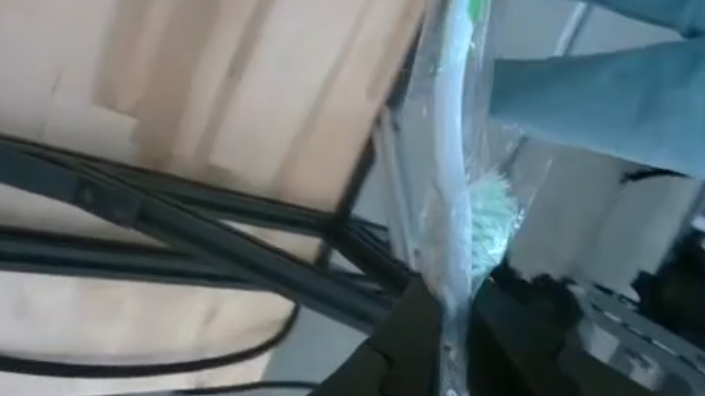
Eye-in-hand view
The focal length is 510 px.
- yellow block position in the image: No yellow block visible
- bristles position in the image: (484, 220)
- the spot at (314, 215) range from camera: 45.2 cm
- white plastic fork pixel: No white plastic fork in view
